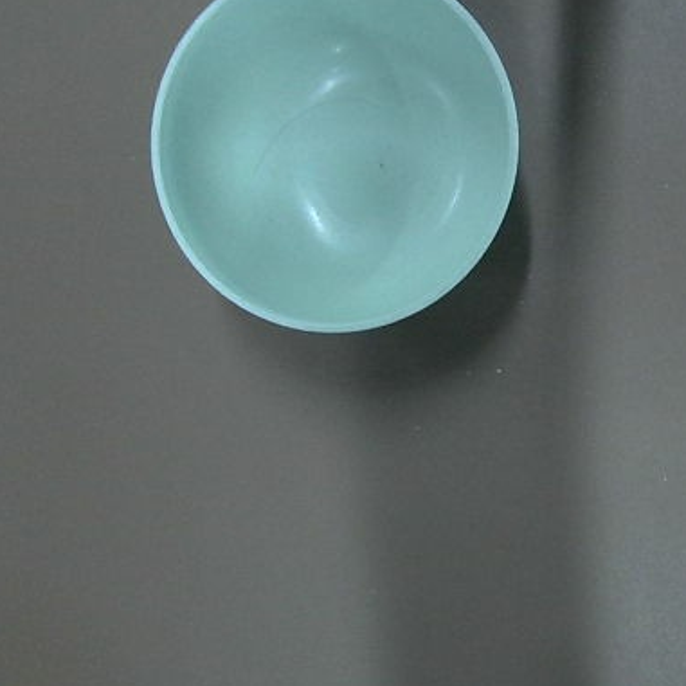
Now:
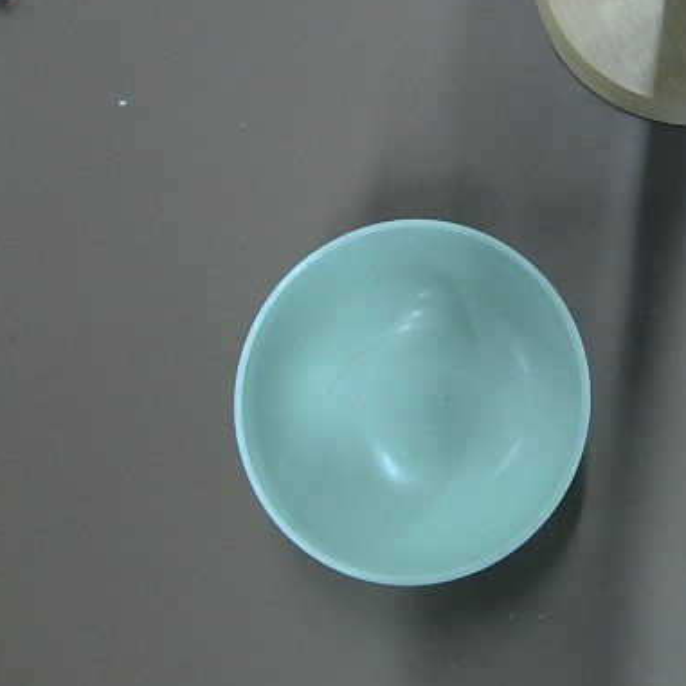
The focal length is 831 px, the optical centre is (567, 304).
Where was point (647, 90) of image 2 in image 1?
out of view
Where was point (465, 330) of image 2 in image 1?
[391, 91]
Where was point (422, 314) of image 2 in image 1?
[344, 77]
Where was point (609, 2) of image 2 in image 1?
out of view
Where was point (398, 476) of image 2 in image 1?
[340, 246]
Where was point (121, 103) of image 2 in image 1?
out of view
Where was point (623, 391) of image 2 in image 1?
[561, 139]
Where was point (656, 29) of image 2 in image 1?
out of view
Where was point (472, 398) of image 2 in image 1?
[407, 161]
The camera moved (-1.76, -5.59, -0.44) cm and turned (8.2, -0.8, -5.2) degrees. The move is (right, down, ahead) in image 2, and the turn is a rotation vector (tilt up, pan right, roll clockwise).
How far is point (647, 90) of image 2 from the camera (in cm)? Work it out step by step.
In image 1: out of view, so can't triangulate
Depth ~ 36.1 cm
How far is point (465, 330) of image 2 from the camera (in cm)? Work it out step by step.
In image 1: (391, 91)
Lens distortion: small
Corrected for the turn = (391, 91) rotated by (-8.2, 0.8, 5.2) degrees = (422, 200)
Disparity in y = 200 - 330 = -130 px
Pixels from centre = 200 - 304 = -104 px
Depth = (focal length * move down - pixels from centre * move ahead) / disparity = (831 * (-5.59) - (-104) * (-0.44)) / (-130) = (-4645.29 - 45.76) / (-130) = -4691.05 / (-130) = 36.1 cm
